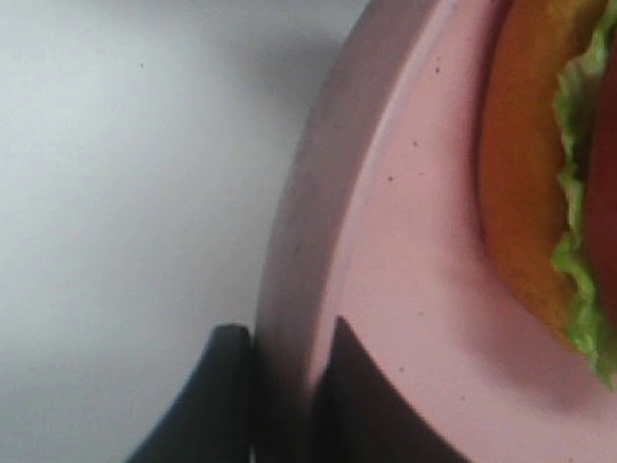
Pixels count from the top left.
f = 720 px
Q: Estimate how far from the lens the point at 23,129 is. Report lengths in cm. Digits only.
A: 19.6
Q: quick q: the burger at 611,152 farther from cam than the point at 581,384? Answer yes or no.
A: no
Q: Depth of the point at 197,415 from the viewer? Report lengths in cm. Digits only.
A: 8.5
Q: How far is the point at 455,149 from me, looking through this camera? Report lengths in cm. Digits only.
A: 15.0
